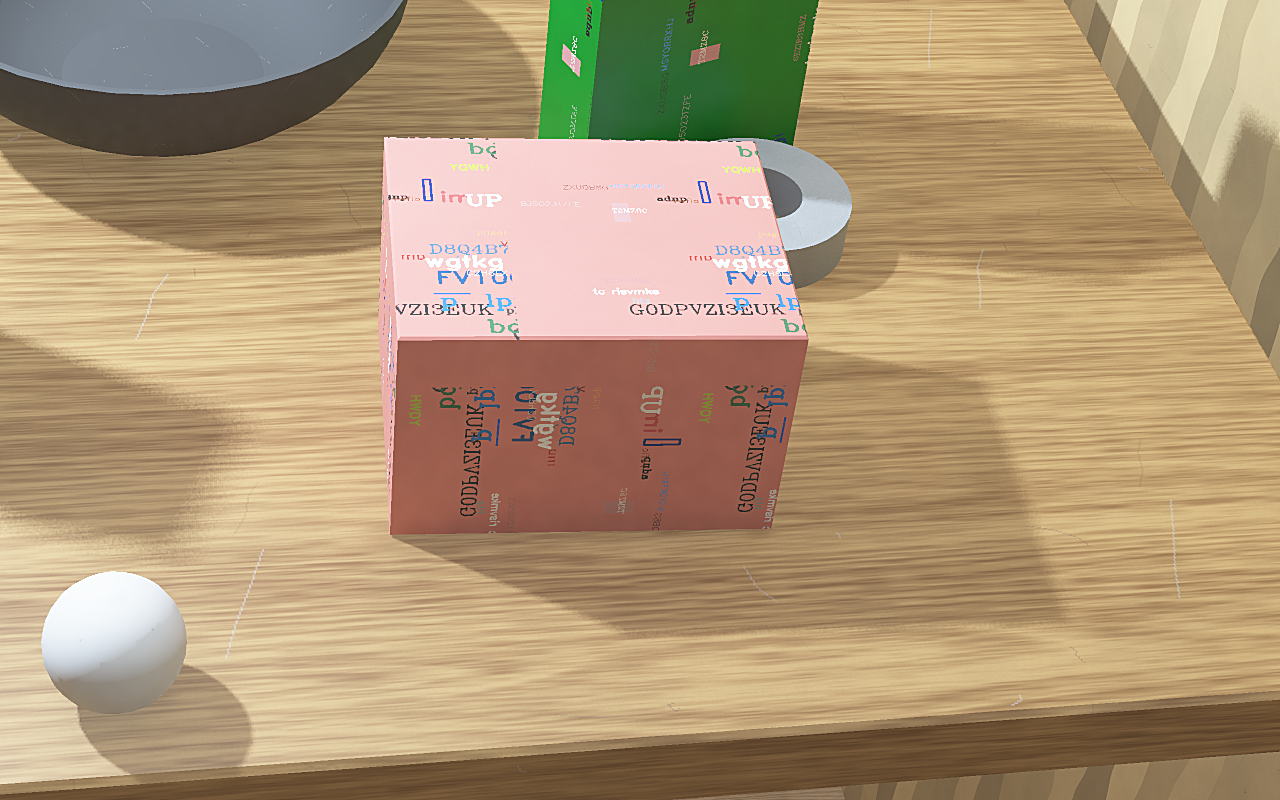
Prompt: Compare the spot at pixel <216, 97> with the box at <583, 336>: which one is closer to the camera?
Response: the box at <583, 336>

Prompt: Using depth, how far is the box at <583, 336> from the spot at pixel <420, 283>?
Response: 5.2 cm

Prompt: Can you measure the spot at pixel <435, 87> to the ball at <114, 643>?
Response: 33.8 cm

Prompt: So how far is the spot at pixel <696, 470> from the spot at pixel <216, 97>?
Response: 21.7 cm

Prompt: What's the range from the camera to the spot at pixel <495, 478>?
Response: 69.3 cm

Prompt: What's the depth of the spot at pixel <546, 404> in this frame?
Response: 67.5 cm

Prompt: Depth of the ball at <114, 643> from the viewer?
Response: 61.6 cm

